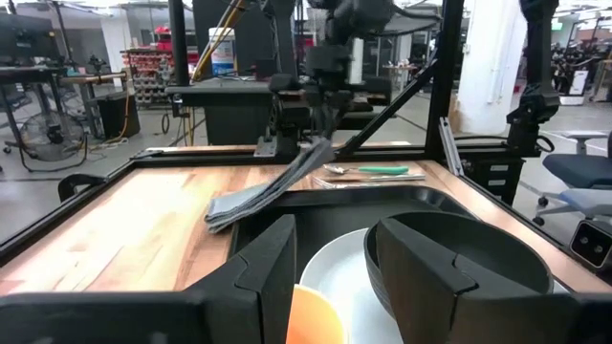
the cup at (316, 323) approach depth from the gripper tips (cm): 6.8
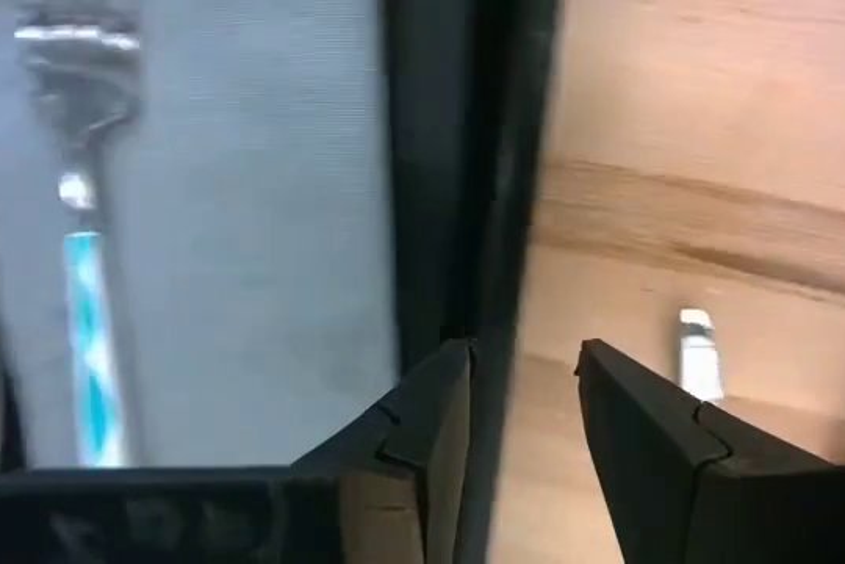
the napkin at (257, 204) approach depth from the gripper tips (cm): 4.3
